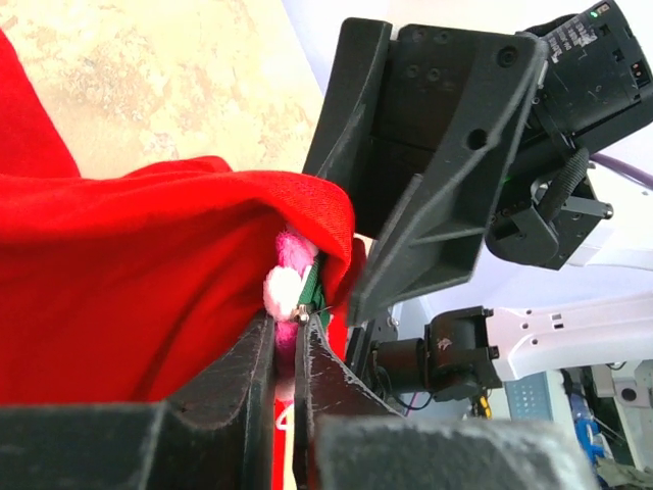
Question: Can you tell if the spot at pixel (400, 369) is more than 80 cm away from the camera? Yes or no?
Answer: No.

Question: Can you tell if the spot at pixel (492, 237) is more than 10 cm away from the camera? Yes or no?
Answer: Yes.

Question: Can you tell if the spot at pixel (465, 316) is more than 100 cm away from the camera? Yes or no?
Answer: No.

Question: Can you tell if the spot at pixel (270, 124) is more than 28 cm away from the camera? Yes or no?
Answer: Yes.

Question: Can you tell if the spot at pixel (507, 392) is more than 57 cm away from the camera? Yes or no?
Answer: Yes.

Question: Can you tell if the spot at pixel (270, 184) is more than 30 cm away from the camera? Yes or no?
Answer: No.

